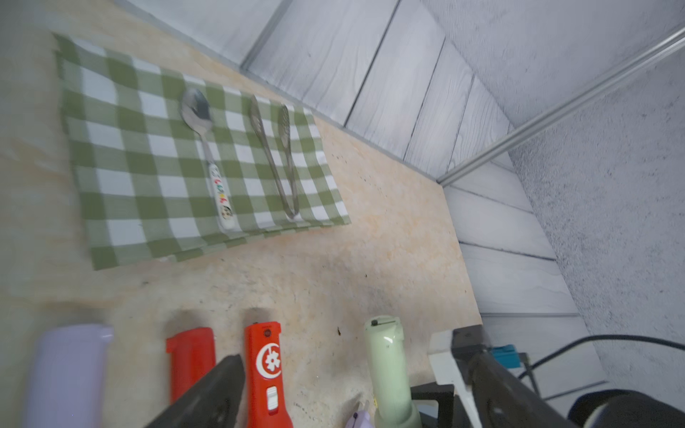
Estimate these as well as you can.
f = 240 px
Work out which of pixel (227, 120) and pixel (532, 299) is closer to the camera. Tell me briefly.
Closer: pixel (227, 120)
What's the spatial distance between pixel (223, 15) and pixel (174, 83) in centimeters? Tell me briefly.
Roughly 13.3 centimeters.
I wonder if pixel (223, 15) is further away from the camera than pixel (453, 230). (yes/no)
no
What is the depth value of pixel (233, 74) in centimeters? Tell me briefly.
Around 39.4 centimeters.
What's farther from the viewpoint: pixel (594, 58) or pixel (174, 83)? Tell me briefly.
I'd go with pixel (594, 58).
